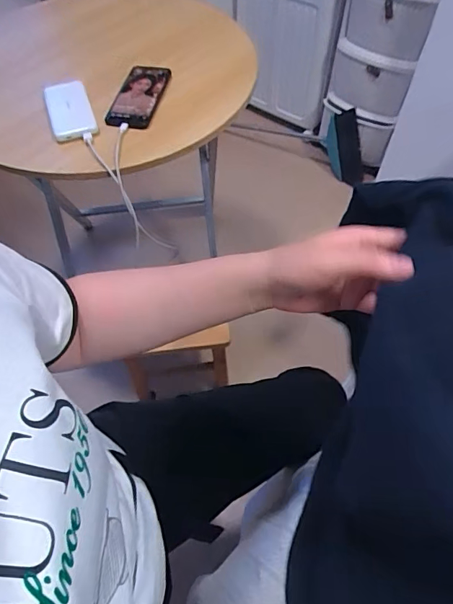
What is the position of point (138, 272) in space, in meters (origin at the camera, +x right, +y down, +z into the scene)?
(-0.088, -0.029, 0.442)

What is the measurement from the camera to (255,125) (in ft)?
6.198

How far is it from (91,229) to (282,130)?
889 mm

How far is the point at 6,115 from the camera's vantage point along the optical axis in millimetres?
793

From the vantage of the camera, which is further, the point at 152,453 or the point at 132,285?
the point at 152,453

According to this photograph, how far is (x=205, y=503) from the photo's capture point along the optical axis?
647mm

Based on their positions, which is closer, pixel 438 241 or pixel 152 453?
pixel 438 241

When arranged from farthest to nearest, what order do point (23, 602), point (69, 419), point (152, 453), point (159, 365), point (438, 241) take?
point (159, 365) → point (152, 453) → point (438, 241) → point (69, 419) → point (23, 602)

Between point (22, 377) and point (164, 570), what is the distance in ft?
1.184

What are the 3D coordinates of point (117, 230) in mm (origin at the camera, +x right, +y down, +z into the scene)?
(-405, -267, 1650)

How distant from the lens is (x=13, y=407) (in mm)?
250

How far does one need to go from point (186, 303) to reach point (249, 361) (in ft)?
3.404

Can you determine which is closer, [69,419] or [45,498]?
[45,498]

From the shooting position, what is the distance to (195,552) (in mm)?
992

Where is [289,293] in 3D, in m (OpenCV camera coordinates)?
(0.053, -0.007, 0.374)

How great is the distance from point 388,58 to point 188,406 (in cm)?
133.0

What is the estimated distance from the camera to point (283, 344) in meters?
1.398

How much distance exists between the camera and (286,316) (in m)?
1.365

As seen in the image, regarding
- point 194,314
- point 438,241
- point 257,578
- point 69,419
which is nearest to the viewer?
point 69,419

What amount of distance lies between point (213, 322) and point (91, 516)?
195 mm

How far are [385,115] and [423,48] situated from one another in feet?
0.788

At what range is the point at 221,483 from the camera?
2.141 feet

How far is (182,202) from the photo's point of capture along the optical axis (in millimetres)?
1595
